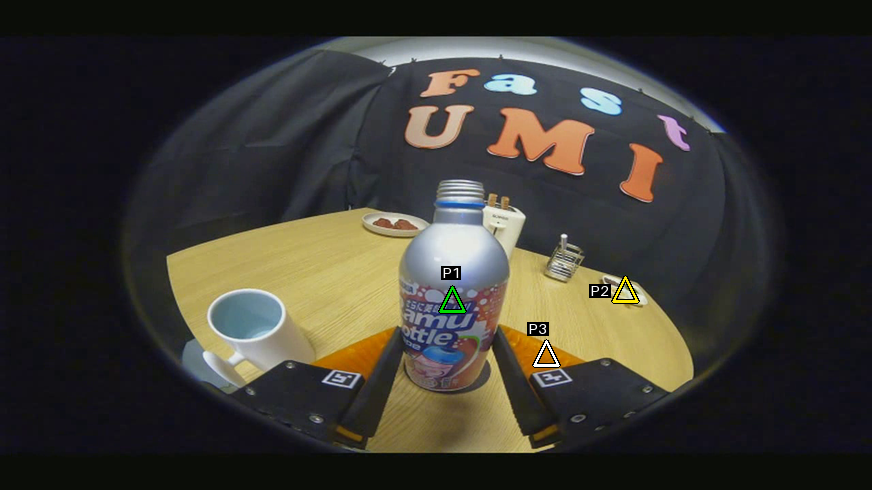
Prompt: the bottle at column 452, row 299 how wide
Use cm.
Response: 5.9 cm

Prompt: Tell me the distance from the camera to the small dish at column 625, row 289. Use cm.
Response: 42.7 cm

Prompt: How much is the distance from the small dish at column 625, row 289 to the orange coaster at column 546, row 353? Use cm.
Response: 55.0 cm

